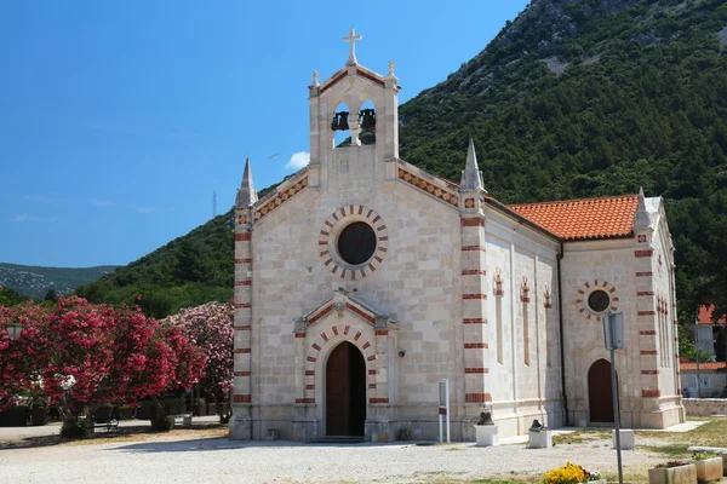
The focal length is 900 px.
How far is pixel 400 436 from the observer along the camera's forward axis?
1086 inches

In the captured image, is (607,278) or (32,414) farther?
(32,414)

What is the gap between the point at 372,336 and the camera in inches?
1095

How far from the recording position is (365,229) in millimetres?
29578

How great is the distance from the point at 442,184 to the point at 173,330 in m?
12.8

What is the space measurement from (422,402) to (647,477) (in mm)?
11326

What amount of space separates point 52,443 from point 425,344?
520 inches

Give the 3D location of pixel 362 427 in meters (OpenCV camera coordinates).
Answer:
(-0.02, 5.96, 28.86)

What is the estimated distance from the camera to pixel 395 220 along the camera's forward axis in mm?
28906

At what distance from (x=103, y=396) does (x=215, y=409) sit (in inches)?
780

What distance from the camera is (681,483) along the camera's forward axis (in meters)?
14.9

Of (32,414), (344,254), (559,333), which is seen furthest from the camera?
(32,414)

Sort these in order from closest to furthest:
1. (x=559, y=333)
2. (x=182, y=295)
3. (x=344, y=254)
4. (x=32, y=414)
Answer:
(x=344, y=254) → (x=559, y=333) → (x=32, y=414) → (x=182, y=295)

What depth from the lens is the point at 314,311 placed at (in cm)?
2869

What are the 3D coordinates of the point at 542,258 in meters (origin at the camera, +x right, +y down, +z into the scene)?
(6.77, 0.62, 34.12)

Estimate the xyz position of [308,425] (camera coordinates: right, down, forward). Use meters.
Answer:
(-1.73, 5.76, 28.28)

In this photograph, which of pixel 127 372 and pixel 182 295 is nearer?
pixel 127 372

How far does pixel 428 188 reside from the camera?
94.1ft

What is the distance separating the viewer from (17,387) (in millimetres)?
30547

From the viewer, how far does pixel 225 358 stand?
39.7 m

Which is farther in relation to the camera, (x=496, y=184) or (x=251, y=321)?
(x=496, y=184)

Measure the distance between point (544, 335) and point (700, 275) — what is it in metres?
35.3

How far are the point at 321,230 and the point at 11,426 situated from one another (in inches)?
869
